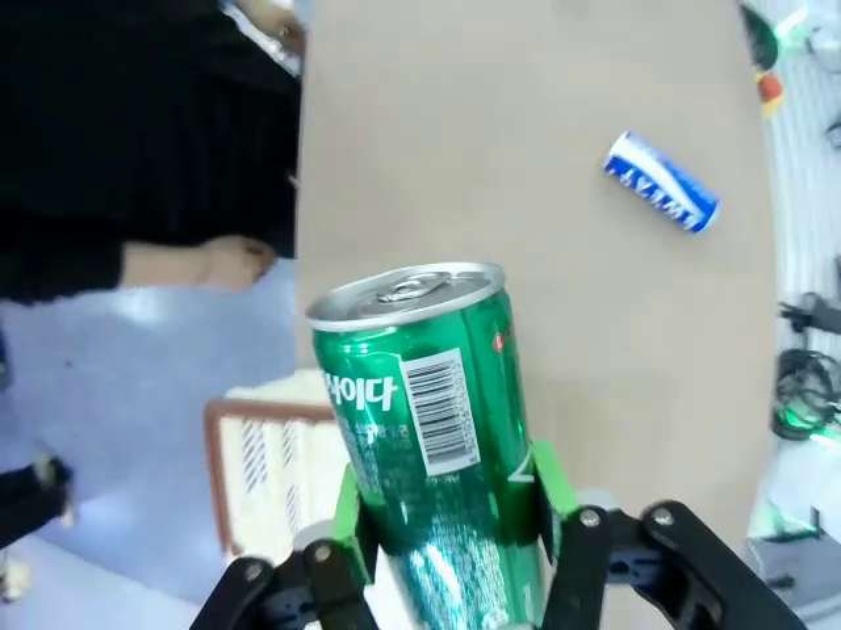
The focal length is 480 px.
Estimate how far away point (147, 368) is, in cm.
159.9
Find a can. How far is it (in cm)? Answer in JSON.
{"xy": [415, 341], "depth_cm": 9.8}
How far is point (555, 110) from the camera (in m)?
0.50
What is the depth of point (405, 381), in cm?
10.0
